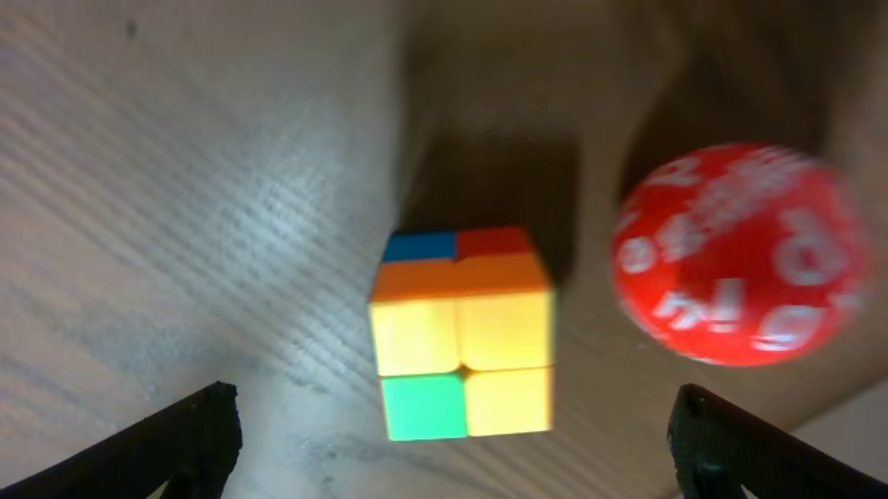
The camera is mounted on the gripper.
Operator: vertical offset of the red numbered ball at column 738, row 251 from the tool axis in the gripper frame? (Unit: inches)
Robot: 1.0 in up.
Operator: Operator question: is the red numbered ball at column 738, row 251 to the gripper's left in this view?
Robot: No.
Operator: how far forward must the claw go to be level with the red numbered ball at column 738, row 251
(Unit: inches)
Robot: 1.0 in.
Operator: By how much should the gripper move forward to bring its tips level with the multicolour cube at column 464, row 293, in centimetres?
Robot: 3.3 cm.
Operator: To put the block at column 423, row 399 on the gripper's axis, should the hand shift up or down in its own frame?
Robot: Down.
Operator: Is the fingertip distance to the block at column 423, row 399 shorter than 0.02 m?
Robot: No.
